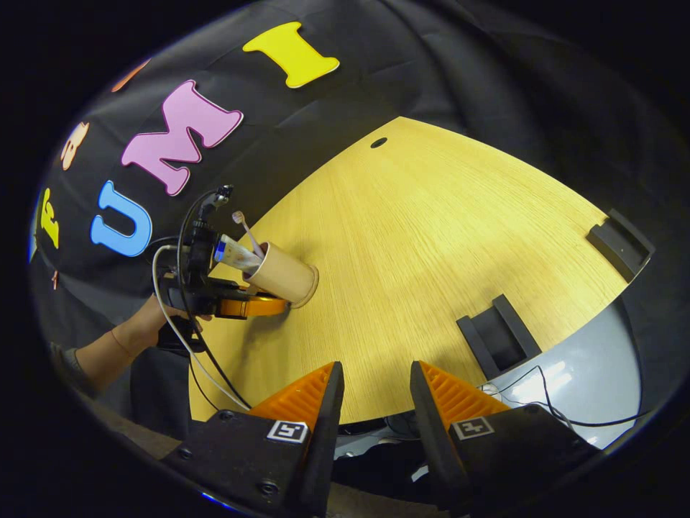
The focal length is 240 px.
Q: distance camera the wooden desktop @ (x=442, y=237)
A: 27.0 cm
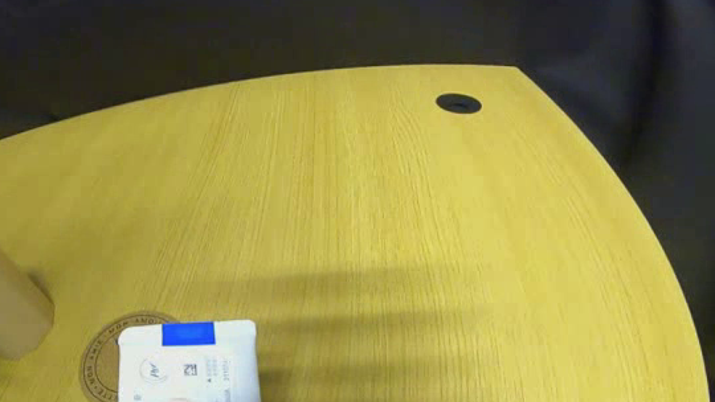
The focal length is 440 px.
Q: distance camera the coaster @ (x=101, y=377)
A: 23.2 cm
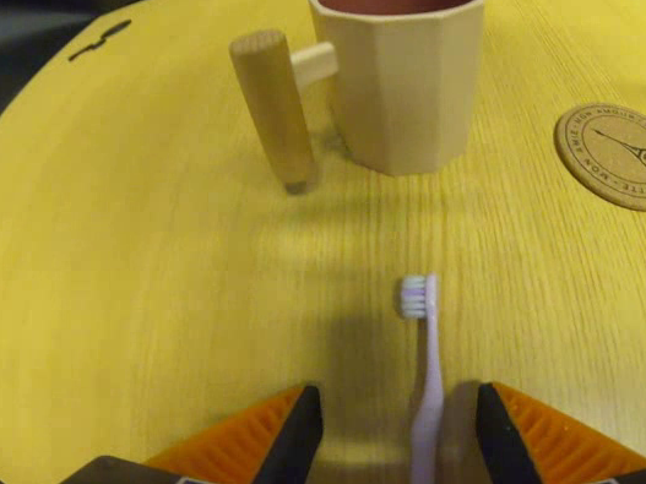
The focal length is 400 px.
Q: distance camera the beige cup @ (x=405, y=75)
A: 14.0 cm
